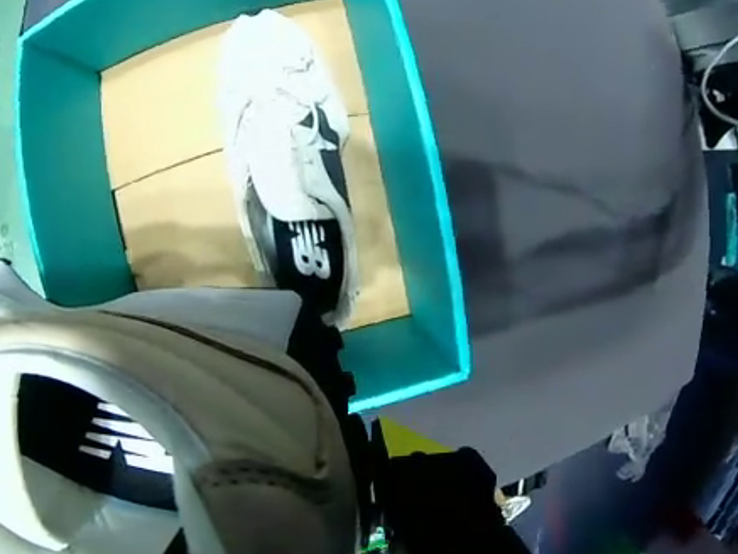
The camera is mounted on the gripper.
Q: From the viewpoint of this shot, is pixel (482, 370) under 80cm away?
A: Yes
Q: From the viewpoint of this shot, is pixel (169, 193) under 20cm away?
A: No
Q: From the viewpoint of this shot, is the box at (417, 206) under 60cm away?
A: Yes
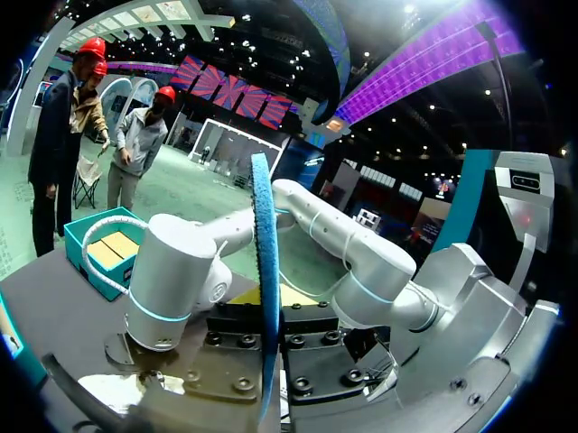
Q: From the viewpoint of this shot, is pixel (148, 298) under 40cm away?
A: Yes
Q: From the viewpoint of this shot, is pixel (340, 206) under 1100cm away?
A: Yes
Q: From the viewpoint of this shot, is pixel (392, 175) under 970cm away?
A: Yes
